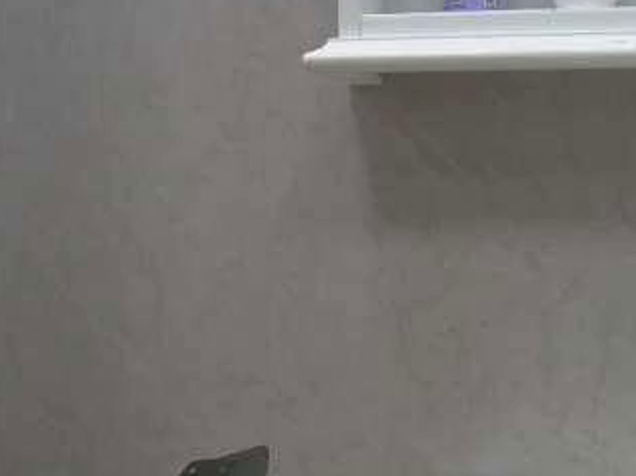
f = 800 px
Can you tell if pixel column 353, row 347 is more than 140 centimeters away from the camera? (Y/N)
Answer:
N.
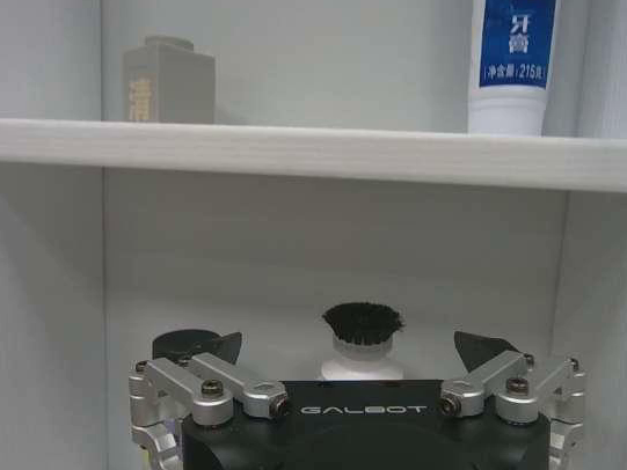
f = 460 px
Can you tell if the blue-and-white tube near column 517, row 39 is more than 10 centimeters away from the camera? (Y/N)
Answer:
Y.
